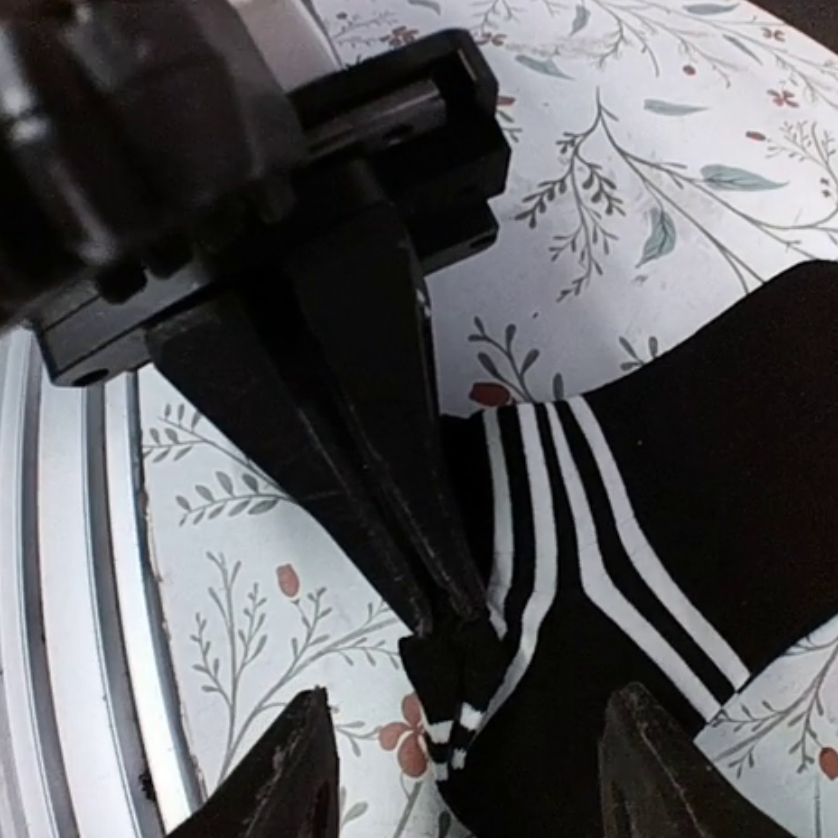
- Looking down the gripper's axis, how far ahead of the tips is the black sock located at [784, 441]? Use a full sentence.
- Along the gripper's pointing direction, the black sock located at [784, 441] lies ahead of the fingertips by 0.057 meters.
- Is the black sock located at [784, 441] to your left, gripper-wise?
- no
- My camera shows the black sock located at [784, 441]; should I move up or down in this frame to point straight at it? Use a full sentence.
- Aiming the end effector at the black sock located at [784, 441] requires, in the camera image, a move up.
